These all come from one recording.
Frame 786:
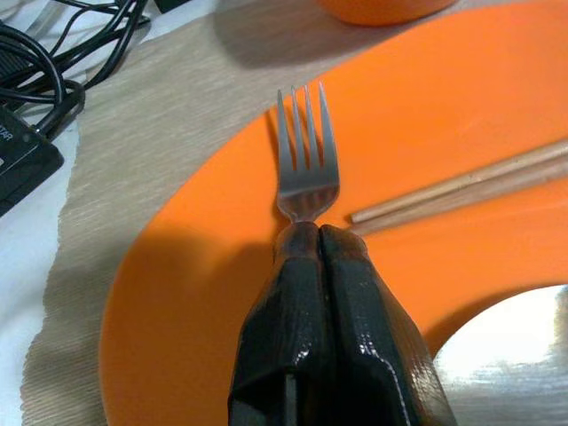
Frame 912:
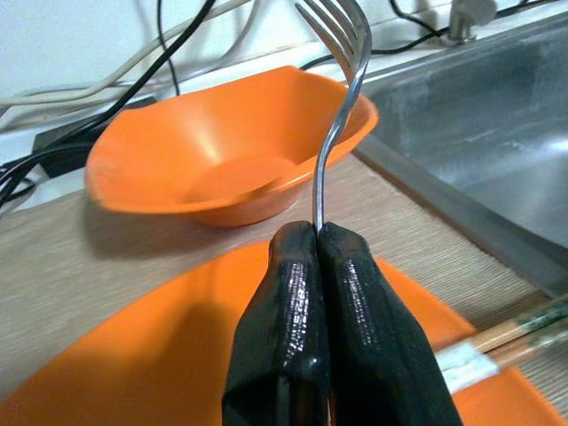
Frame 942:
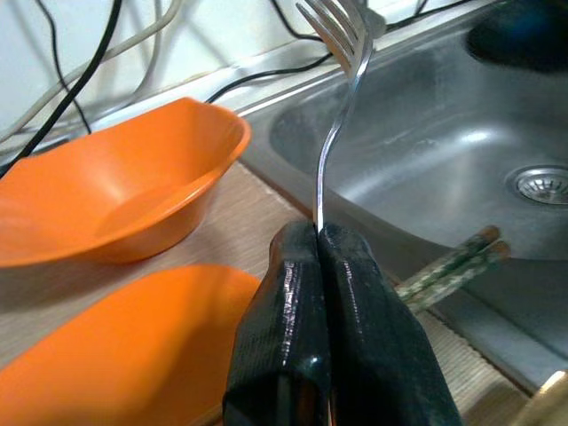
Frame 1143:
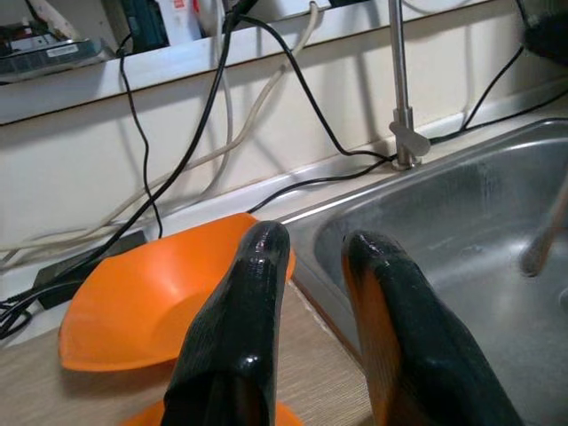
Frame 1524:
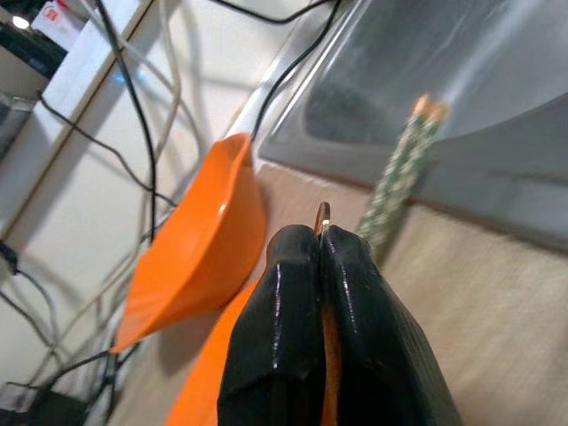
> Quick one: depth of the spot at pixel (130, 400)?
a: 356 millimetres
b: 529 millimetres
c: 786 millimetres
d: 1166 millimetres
a
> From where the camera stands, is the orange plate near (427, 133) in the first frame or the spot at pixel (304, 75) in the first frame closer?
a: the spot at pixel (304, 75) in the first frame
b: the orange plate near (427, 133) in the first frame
b
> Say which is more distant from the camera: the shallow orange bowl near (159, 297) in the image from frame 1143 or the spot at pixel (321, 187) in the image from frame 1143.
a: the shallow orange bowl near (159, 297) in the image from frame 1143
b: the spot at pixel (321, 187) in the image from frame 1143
b
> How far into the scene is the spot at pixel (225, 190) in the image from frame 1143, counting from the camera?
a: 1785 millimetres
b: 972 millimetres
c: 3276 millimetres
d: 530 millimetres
d
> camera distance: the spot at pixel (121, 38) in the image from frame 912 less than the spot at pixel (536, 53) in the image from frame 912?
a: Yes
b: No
a
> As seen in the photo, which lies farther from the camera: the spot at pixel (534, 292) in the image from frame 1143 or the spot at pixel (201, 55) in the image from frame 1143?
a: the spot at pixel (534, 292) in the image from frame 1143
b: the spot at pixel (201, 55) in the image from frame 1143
a
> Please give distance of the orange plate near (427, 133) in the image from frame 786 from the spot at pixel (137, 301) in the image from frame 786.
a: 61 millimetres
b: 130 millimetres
b
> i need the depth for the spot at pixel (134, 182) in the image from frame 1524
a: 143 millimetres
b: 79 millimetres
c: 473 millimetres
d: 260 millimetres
c
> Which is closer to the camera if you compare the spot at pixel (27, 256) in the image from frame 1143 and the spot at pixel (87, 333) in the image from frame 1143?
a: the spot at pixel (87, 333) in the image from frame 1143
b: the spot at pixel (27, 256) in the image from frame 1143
a
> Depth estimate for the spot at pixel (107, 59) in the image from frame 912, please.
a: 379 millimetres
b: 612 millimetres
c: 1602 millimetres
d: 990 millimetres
a
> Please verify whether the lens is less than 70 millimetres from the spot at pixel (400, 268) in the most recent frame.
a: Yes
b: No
b
